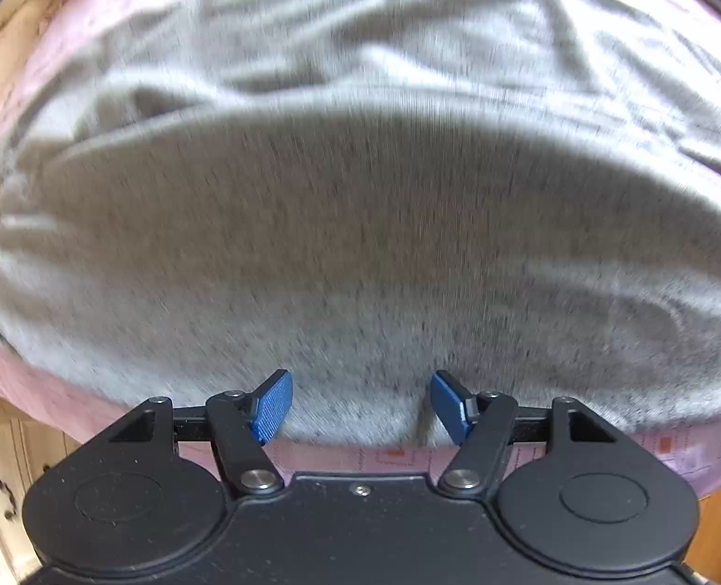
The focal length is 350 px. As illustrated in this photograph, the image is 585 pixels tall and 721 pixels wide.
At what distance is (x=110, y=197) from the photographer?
177mm

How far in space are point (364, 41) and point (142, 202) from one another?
0.17m

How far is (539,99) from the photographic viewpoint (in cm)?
15.7

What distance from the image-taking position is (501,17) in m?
0.17

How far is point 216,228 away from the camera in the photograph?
172 mm

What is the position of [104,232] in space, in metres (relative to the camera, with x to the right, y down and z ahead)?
(-0.170, -0.040, 0.181)

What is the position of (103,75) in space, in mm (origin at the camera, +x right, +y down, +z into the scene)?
(-236, -201, 204)

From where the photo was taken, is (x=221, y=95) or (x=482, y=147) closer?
(x=482, y=147)

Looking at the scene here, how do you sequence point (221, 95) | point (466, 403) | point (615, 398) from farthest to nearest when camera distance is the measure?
point (221, 95) > point (615, 398) > point (466, 403)

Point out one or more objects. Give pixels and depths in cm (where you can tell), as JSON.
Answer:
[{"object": "lilac bedsheet", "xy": [395, 457], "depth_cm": 16.5}, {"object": "grey pants", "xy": [358, 225], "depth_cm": 16.1}, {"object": "cream cabinet", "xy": [6, 484]}]

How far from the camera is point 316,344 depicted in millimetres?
166

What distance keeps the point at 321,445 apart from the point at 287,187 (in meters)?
0.13

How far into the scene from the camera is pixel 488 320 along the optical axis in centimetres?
15.4

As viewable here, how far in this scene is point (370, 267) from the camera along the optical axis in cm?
16.3

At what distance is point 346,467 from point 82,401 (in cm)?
21.5

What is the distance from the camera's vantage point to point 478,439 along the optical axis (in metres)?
0.07

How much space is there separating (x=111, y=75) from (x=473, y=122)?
30.1 centimetres

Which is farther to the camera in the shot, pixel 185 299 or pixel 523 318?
pixel 185 299
